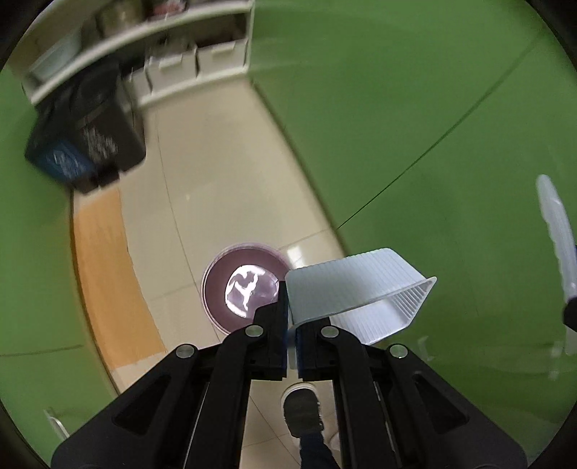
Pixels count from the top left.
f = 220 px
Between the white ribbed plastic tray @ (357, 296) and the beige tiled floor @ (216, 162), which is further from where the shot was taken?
The beige tiled floor.
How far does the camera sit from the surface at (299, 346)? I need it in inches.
About 2.9 inches.
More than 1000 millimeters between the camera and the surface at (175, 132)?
No.
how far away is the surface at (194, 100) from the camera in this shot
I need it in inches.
About 31.9 inches.
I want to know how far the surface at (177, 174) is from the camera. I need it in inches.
About 27.6 inches.
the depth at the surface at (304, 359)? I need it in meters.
About 0.067 meters.
